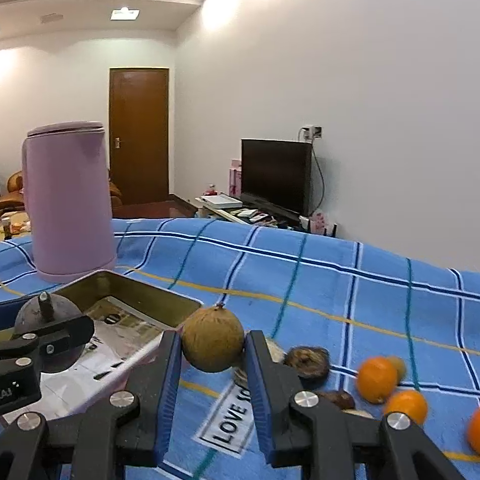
- What gripper opening do I need for the tan-brown fruit located at (210,332)?
- About 1 in, judging by the image.
- From the camera, how far is the tan-brown fruit located at (210,332)?
- Depth: 5 in.
